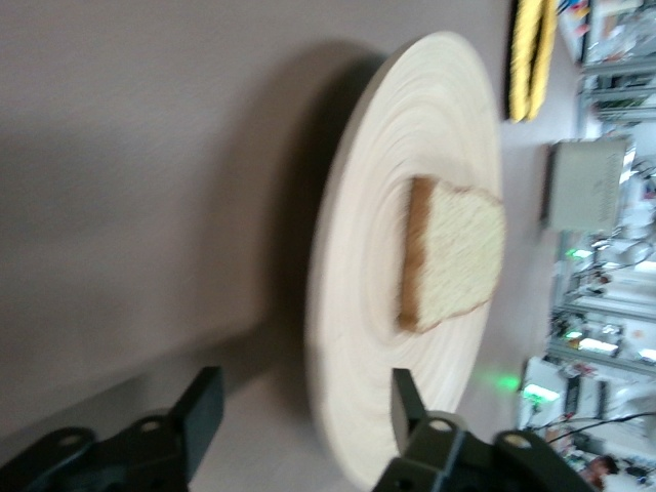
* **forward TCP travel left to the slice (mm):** 161
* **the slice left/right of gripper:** right
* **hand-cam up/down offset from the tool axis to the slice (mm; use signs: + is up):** 69
